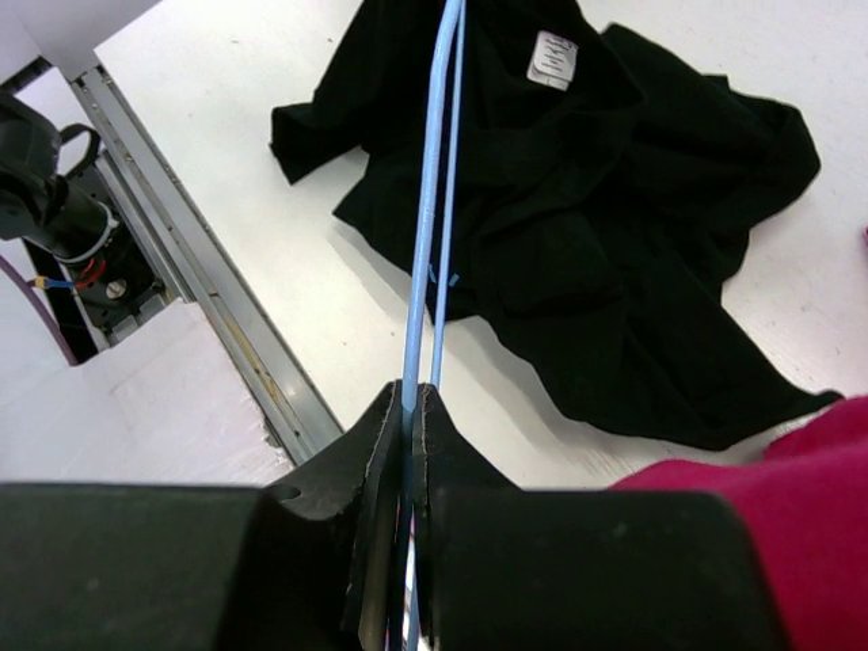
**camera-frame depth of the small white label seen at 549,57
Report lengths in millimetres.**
353 millimetres.

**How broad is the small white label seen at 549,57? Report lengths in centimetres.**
3.0 centimetres.

